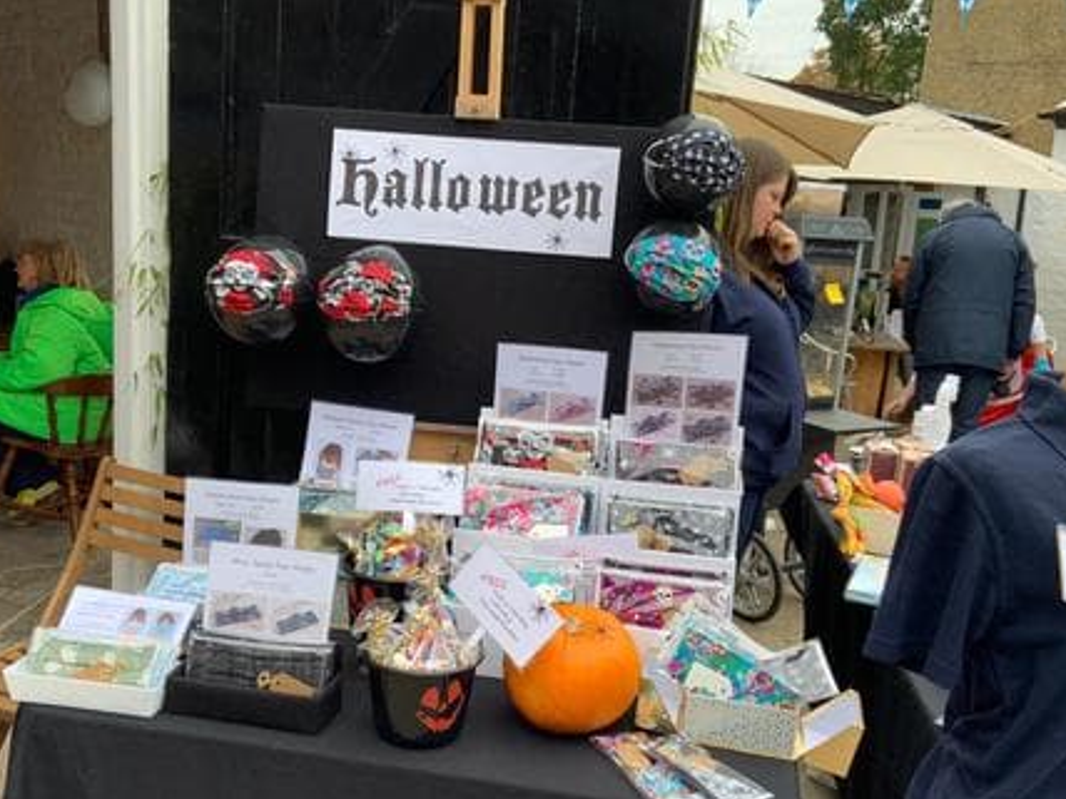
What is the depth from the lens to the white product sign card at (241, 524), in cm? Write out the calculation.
Edges: (183, 520), (298, 520)
Physical size parallel to the image plane ≈ 20.4 cm
Apparent size = 298 - 183 = 115 px
Focal length ≈ 1120 px
Distance = focal length × physical size / apparent size = 1120 × 20.4 / 115 = 198.7 cm
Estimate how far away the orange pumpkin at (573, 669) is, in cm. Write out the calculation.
Edges: (502, 669), (642, 669)
Physical size parallel to the image plane ≈ 20.7 cm
Apparent size = 642 - 502 = 140 px
Distance = focal length × physical size / apparent size = 1120 × 20.7 / 140 = 165.6 cm
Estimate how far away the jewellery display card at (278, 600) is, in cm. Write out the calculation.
Edges: (205, 587), (335, 601)
Physical size parallel to the image plane ≈ 20.0 cm
Apparent size = √((335 - 205)² + (601 - 587)²) = 131 px
Distance = focal length × physical size / apparent size = 1120 × 20.0 / 131 = 171.0 cm
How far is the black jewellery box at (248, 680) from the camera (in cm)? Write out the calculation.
Edges: (168, 682), (342, 698)
Physical size parallel to the image plane ≈ 26.4 cm
Apparent size = √((342 - 168)² + (698 - 682)²) = 175 px
Distance = focal length × physical size / apparent size = 1120 × 26.4 / 175 = 169.0 cm
